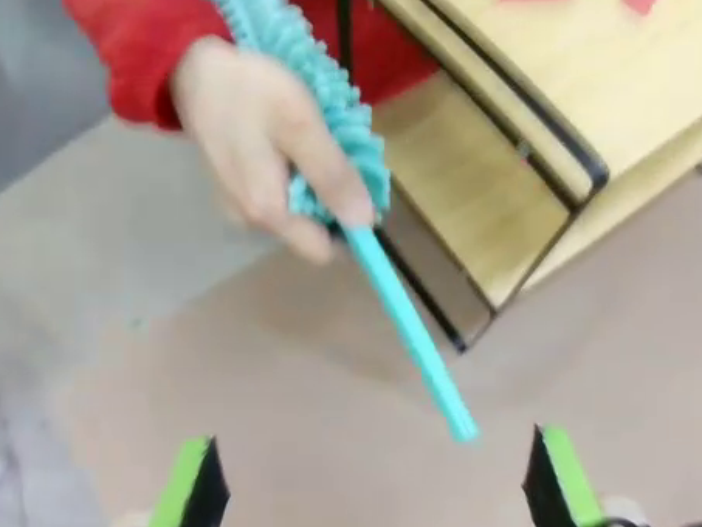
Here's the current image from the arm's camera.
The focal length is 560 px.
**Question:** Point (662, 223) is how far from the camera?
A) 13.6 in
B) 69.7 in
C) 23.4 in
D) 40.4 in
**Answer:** C) 23.4 in

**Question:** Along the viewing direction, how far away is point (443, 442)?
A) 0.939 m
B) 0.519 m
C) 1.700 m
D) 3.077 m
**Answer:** B) 0.519 m

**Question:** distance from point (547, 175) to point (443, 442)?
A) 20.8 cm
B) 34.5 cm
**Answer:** B) 34.5 cm

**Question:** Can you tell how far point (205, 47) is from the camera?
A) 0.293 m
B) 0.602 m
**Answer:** A) 0.293 m

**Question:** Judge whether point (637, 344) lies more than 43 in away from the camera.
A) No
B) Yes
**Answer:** A) No

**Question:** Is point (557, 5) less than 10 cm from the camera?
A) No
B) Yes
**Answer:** A) No

